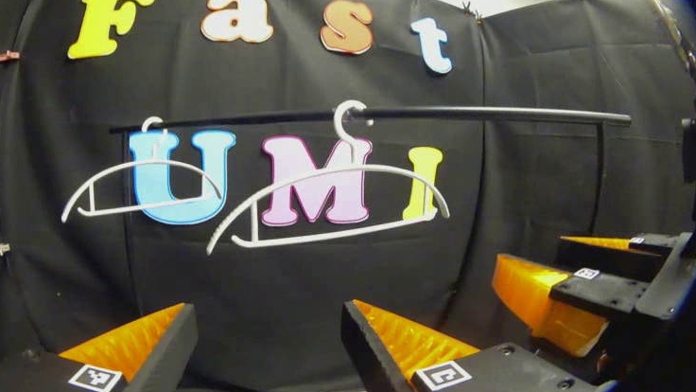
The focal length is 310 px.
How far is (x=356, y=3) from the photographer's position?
3.068 ft

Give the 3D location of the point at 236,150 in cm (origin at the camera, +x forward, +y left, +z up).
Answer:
(83.2, 32.3, 15.2)

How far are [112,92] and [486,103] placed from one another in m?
1.457

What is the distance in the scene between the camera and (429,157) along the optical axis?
1.085m

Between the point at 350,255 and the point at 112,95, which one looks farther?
the point at 350,255

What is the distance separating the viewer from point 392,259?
1.080m

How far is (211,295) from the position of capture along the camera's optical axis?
33.23 inches

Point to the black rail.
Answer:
[465, 115]

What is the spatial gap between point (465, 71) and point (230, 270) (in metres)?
1.270

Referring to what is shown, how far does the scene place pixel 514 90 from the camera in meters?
1.106

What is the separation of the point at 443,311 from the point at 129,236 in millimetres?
1322

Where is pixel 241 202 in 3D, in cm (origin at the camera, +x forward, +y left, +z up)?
(85.8, 31.4, -2.4)

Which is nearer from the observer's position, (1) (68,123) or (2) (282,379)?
(1) (68,123)

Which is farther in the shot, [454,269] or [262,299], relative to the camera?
[454,269]

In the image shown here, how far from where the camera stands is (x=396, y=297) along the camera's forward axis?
1129 mm

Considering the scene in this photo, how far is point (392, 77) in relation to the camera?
40.10 inches

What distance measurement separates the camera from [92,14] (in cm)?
54.4

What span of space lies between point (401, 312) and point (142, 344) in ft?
3.969
